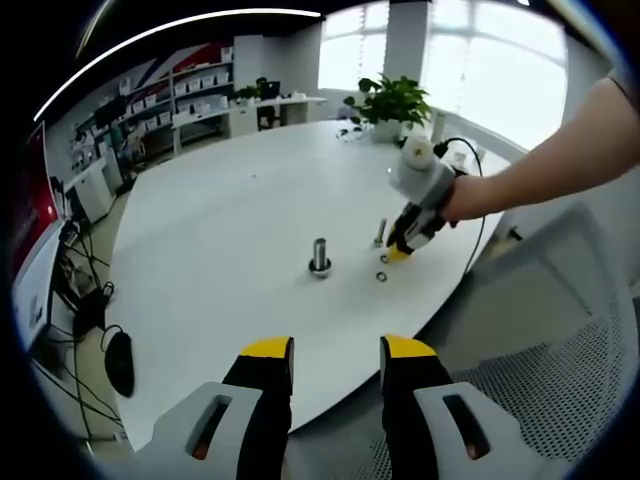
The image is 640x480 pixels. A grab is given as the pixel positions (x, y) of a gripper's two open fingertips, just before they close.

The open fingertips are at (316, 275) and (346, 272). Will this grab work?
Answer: No

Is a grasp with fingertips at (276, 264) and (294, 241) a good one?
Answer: No

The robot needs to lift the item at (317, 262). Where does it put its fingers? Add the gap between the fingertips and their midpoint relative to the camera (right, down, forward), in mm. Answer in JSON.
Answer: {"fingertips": [[305, 259], [333, 255]], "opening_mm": 43, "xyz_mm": [-21, 21, 321]}

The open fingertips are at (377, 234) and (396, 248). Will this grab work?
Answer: No

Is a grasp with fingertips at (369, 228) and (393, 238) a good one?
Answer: Yes

